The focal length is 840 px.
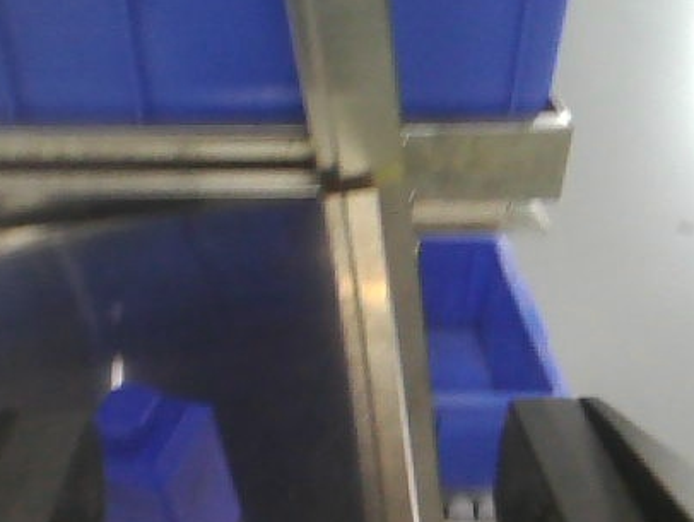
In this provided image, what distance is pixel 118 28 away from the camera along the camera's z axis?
0.608m

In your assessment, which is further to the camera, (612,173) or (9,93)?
(612,173)

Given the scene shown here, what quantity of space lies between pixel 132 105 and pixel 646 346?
1.119m

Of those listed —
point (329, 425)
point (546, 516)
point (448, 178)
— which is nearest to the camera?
point (546, 516)

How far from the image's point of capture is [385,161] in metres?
0.616

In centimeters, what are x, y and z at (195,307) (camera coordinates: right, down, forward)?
(-9.2, 2.8, 51.2)

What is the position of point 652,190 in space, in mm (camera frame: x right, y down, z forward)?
(656, -153, 1870)

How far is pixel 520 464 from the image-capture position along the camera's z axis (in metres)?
0.111

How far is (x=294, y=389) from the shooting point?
44.7 cm

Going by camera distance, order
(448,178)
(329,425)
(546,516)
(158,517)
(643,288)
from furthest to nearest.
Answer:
(643,288) → (448,178) → (329,425) → (158,517) → (546,516)

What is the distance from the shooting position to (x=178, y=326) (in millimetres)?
498

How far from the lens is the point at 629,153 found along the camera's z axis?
2.009 m

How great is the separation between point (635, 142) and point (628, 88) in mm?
293

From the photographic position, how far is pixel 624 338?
4.970ft

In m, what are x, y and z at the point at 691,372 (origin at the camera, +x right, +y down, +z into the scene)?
(0.561, 0.181, 1.437)

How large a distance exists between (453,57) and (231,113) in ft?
0.579

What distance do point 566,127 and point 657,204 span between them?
50.13 inches

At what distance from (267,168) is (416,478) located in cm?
30.3

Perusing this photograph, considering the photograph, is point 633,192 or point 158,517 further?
point 633,192

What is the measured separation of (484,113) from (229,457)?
0.378 meters

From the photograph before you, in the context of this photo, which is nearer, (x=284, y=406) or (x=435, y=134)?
(x=284, y=406)

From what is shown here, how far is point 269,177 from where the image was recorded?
0.622 meters

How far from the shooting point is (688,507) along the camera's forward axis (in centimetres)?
8.9
